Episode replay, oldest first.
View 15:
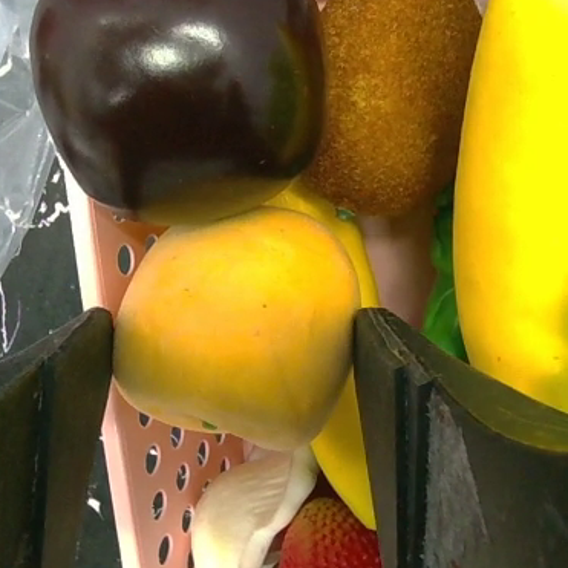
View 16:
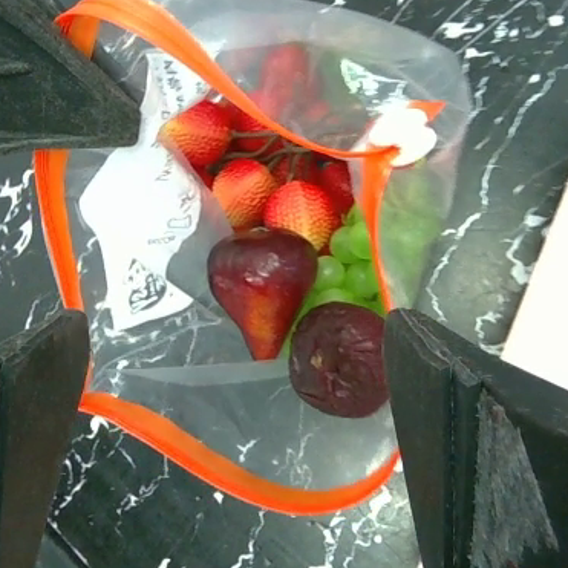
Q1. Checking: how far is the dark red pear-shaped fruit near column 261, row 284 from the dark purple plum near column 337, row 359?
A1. about 0.05 m

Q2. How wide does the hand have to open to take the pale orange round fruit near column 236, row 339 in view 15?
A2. about 0.05 m

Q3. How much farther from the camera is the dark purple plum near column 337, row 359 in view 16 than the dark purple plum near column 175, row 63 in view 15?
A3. 0.13 m

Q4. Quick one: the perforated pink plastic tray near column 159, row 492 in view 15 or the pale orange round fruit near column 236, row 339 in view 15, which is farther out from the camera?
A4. the perforated pink plastic tray

